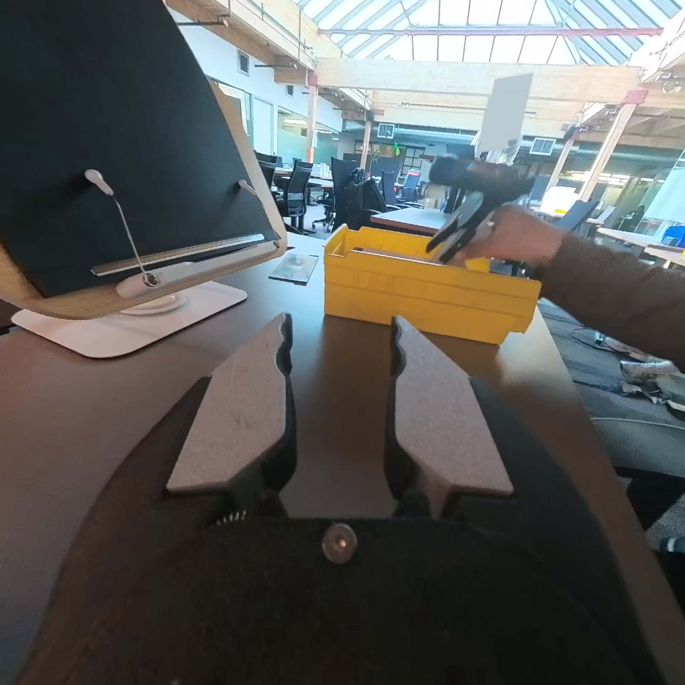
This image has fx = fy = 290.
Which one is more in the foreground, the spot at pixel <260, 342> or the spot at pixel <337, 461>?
the spot at pixel <260, 342>
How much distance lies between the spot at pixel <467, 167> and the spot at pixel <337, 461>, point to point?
38.2 cm
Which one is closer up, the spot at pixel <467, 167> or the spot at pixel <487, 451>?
the spot at pixel <487, 451>
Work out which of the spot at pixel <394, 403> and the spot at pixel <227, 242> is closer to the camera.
the spot at pixel <394, 403>
